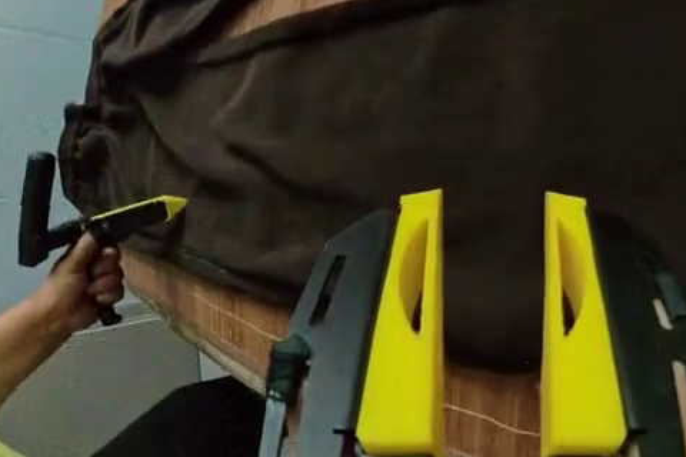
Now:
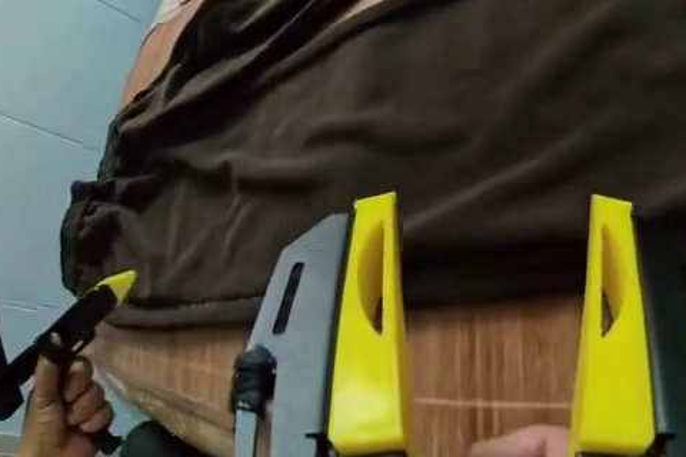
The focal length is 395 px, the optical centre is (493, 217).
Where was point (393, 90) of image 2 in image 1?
[293, 106]
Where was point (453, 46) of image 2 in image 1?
[339, 73]
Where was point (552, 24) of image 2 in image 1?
[414, 76]
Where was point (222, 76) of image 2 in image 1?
[176, 34]
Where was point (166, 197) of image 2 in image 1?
[140, 140]
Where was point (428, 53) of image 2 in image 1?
[320, 74]
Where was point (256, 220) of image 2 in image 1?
[205, 188]
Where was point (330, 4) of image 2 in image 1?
out of view
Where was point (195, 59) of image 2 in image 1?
out of view
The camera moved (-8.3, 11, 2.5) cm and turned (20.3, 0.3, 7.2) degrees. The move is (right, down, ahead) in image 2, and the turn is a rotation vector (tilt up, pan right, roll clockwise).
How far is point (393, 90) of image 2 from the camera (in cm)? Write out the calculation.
Match in image 1: (293, 106)
Lens distortion: too large to triangulate
Estimated depth ≈ 23.4 cm
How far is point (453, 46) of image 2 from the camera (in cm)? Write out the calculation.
Match in image 1: (339, 73)
Lens distortion: too large to triangulate
Estimated depth ≈ 22.6 cm
